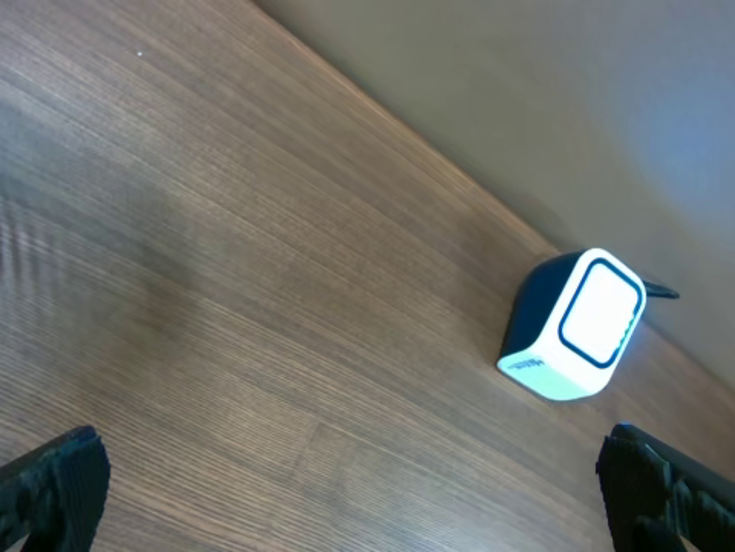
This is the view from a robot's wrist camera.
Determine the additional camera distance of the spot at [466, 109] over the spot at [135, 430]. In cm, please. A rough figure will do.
14 centimeters
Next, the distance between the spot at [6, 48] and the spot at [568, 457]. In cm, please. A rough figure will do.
57 centimeters
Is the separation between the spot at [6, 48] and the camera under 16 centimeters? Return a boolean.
False
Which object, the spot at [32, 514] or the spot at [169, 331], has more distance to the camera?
The spot at [169, 331]
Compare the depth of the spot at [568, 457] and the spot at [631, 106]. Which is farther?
The spot at [568, 457]
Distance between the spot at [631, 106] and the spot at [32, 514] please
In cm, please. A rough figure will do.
43 centimeters
